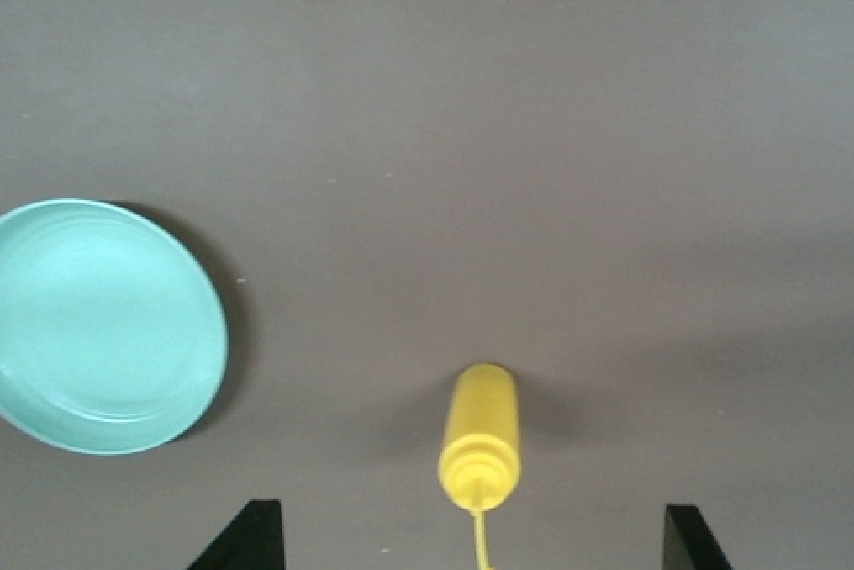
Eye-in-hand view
Checking alignment with the yellow squeeze bottle at pixel column 478, row 459: does the arm go left or right?
=> left
remaining end effector advance to the yellow squeeze bottle at pixel column 478, row 459 (cm)? Leave out the unit.
=> 20.8
